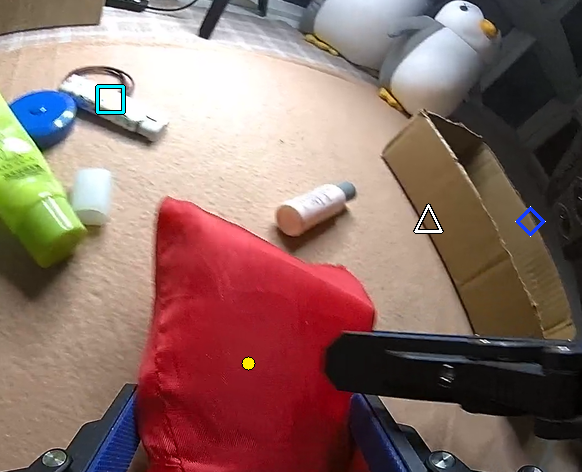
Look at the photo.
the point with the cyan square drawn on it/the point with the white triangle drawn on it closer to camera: point with the cyan square drawn on it
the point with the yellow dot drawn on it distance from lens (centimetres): 10.6
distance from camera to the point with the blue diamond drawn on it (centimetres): 34.8
